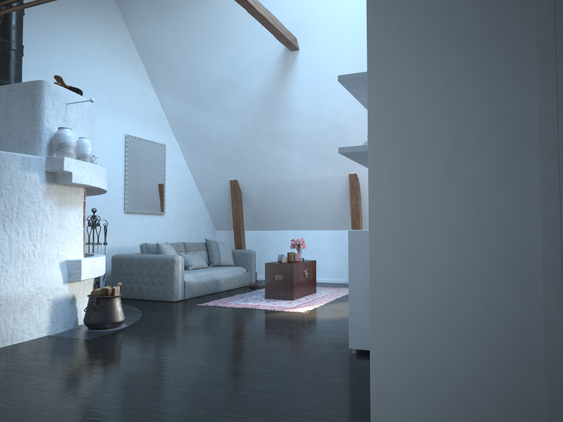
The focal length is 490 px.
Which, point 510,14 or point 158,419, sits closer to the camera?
point 510,14

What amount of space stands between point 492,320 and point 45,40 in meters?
6.54

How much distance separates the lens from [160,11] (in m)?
7.18

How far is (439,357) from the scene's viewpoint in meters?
1.29

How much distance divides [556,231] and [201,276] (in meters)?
6.41

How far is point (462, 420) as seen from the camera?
121cm

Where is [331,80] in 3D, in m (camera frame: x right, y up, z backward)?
(0.72, 1.89, -7.05)

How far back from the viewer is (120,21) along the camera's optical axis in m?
7.39

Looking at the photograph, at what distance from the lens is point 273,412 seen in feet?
8.03

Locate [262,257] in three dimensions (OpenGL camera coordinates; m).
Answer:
(-0.37, -0.90, -9.41)

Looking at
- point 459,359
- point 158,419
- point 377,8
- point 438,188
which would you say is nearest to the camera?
point 459,359

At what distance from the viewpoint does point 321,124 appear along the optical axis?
7556 mm

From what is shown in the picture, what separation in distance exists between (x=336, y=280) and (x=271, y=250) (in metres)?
1.39

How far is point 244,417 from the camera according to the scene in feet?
7.80

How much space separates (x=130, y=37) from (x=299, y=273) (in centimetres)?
451

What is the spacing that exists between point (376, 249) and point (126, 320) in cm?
414

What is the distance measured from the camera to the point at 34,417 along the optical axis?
239 cm

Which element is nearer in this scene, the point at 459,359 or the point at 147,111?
the point at 459,359

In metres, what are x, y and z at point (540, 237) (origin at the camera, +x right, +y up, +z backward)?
(0.53, -0.05, -1.01)

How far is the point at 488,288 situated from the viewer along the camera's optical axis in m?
1.13

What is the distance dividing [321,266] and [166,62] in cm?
439

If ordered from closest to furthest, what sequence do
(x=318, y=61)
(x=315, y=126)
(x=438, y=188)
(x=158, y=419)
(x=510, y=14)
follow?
(x=510, y=14) → (x=438, y=188) → (x=158, y=419) → (x=318, y=61) → (x=315, y=126)

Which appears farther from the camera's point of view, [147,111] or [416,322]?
[147,111]
